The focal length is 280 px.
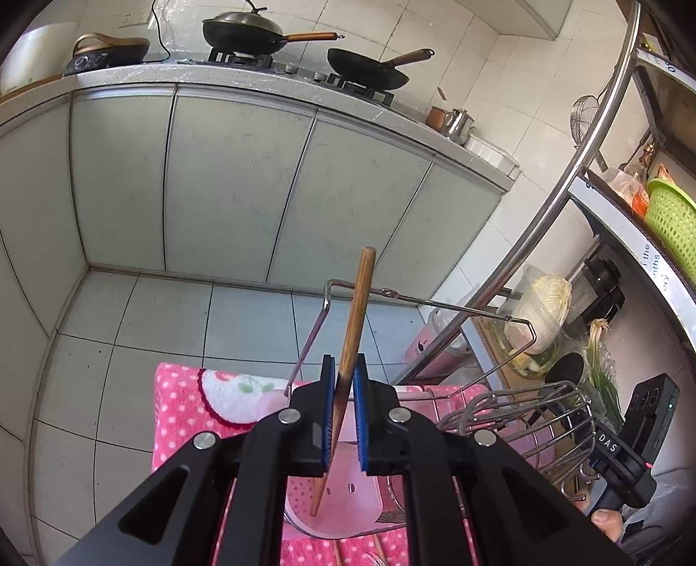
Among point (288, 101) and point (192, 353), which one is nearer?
point (288, 101)

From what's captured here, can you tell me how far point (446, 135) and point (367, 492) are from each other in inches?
47.57

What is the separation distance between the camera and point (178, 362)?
718 millimetres

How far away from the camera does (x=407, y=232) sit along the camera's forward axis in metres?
0.993

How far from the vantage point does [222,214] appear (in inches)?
30.77

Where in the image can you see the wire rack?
[418, 299]

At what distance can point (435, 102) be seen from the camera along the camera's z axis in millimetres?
1130

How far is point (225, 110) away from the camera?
562 mm

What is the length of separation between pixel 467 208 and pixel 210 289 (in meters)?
1.039

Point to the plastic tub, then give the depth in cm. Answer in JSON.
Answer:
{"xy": [347, 514], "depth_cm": 11.7}

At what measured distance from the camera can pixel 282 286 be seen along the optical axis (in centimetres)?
106.6

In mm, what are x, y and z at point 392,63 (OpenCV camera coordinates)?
(139, -685, 649)

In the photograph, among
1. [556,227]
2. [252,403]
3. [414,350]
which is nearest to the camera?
[252,403]

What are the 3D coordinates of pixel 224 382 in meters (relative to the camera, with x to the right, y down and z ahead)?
(-0.147, 0.116, 0.288)

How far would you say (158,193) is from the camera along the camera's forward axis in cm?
66.3

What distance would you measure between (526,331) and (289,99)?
2.509ft

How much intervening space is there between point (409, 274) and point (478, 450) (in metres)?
1.132

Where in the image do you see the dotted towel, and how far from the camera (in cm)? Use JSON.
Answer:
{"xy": [182, 393], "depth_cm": 25.0}

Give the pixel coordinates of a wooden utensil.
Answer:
(352, 343)

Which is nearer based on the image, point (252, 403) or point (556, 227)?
point (252, 403)

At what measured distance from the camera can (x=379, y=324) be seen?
1.217 m
